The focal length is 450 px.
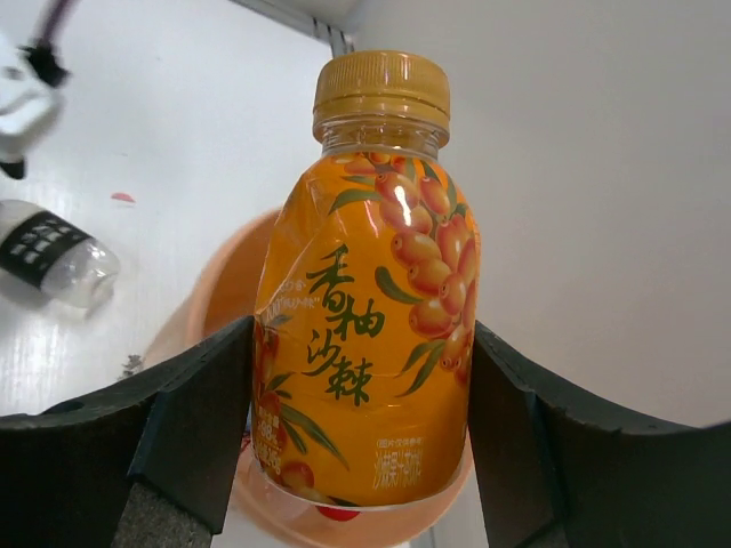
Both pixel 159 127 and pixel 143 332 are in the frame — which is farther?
pixel 159 127

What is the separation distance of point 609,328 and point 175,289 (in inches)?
17.50

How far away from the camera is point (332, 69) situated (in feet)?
0.404

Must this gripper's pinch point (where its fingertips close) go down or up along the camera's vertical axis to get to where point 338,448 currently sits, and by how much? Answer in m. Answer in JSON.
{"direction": "down", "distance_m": 0.022}

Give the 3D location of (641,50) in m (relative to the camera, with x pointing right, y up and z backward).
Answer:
(0.255, 0.212, -0.426)

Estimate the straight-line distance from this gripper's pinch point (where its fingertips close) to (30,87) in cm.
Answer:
21.1

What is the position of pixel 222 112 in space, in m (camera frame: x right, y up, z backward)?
(-0.204, 0.211, -0.593)

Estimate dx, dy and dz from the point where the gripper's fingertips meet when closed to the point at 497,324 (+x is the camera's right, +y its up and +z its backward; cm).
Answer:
(15.0, -4.5, -38.3)

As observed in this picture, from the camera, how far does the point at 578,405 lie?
76 millimetres

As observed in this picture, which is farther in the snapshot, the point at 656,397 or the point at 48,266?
the point at 656,397

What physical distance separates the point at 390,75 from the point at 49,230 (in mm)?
379

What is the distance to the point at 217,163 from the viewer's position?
1.846 feet

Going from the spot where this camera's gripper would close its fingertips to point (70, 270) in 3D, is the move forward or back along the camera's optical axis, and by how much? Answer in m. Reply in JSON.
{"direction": "forward", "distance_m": 0.227}

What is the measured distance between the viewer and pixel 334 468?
103 millimetres

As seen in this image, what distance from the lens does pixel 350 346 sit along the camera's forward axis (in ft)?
0.337

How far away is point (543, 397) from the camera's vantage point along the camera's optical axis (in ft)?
0.265

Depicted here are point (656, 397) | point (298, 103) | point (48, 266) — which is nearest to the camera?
point (48, 266)

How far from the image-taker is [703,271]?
1.219ft

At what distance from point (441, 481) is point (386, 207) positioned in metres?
0.070

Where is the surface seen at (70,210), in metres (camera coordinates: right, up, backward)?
(-0.304, 0.060, -0.441)

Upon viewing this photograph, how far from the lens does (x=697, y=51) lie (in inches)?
15.24

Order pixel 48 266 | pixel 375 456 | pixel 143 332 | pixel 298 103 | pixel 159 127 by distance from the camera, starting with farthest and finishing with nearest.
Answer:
pixel 298 103
pixel 159 127
pixel 143 332
pixel 48 266
pixel 375 456

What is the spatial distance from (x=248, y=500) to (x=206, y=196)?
39.3 cm

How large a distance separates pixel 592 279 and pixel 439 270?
0.395m

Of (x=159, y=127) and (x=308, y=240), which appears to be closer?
(x=308, y=240)

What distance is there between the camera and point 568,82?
0.484 meters

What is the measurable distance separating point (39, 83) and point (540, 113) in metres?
0.465
